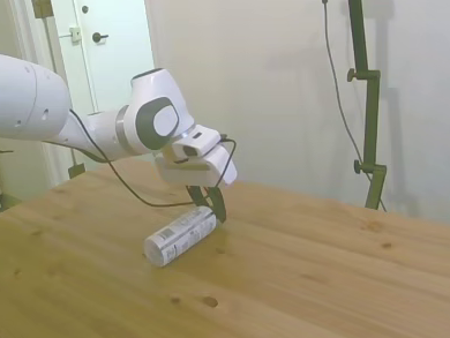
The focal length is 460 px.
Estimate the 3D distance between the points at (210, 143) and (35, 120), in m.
0.353
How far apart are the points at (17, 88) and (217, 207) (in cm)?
50.2
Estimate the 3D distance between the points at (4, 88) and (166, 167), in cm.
47.2
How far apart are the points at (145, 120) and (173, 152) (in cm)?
13.1
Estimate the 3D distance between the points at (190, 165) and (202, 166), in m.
0.032
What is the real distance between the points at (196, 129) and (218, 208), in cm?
17.2
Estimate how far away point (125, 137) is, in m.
0.786
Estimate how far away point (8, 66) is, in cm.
57.6
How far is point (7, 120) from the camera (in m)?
0.573
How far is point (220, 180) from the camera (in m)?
0.861
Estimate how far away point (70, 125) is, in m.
0.784
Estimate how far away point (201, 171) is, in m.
0.889
